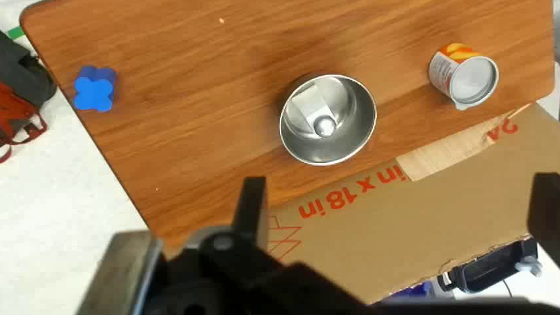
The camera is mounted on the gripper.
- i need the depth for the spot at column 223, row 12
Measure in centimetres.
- 52.8 centimetres
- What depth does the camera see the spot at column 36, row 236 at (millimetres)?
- 1460 millimetres
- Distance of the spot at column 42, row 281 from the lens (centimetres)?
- 154.9 centimetres
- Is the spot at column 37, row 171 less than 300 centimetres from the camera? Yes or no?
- yes
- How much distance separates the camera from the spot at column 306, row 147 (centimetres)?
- 62.3 centimetres
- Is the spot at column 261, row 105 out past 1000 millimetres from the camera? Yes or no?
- no
